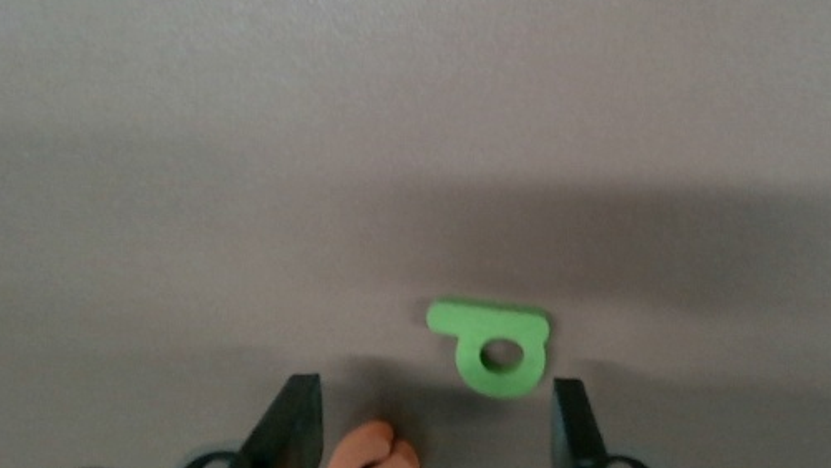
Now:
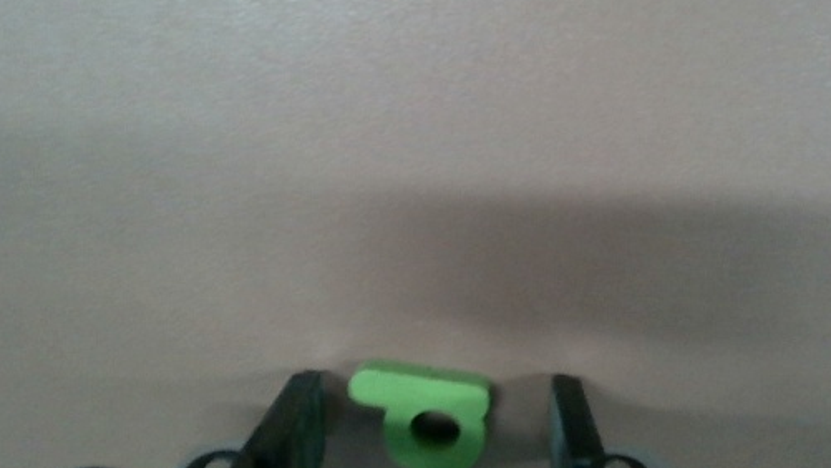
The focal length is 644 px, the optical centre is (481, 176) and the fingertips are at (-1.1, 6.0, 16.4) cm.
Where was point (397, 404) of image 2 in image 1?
[468, 332]
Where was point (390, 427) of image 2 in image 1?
[462, 352]
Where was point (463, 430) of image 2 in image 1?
[527, 354]
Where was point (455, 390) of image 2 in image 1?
[519, 320]
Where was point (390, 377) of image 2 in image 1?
[462, 309]
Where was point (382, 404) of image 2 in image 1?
[455, 332]
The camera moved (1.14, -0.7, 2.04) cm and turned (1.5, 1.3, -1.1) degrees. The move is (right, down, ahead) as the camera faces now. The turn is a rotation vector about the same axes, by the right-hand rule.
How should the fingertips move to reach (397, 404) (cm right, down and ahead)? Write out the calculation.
In image 1: (468, 332)
Lens distortion: small
Without the rotation = (468, 332) rotated by (-1.5, -1.3, 1.1) degrees = (450, 350)
Shift in y = 350 - 404 = -54 px
Pixels from centre = 350 - 176 = 174 px
Depth = (focal length × move down - pixels from centre × move ahead) / shift = (644 × (-0.7) - 174 × 2.04) / (-54) = (-450.8 - 354.96) / (-54) = -805.76 / (-54) = 14.9 cm
Right of the camera = (x - centre x) × depth / focal length = (397 - 481) × 14.9 / 644 = -1.9 cm
Down from the camera = (y - centre y) × depth / focal length = (404 - 176) × 14.9 / 644 = 5.3 cm
From the fingertips = (right, down, depth) - fingertips = (-1.9, 5.3, 14.9) - (-1.1, 6.0, 16.4) = (-0.8, -0.7, -1.5) cm
Between the fingers? yes
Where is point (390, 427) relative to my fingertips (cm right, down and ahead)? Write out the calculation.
In image 1: (462, 352)
Lens distortion: small
Without the rotation = (462, 352) rotated by (-1.5, -1.3, 1.1) degrees = (444, 370)
Shift in y = 370 - 427 = -57 px
Pixels from centre = 370 - 176 = 194 px
Depth = (focal length × move down - pixels from centre × move ahead) / shift = (644 × (-0.7) - 194 × 2.04) / (-57) = (-450.8 - 395.76) / (-57) = -846.56 / (-57) = 14.9 cm
Right of the camera = (x - centre x) × depth / focal length = (390 - 481) × 14.9 / 644 = -2.1 cm
Down from the camera = (y - centre y) × depth / focal length = (427 - 176) × 14.9 / 644 = 5.8 cm
From the fingertips = (right, down, depth) - fingertips = (-2.1, 5.8, 14.9) - (-1.1, 6.0, 16.4) = (-1.0, -0.2, -1.5) cm
Between the fingers? yes
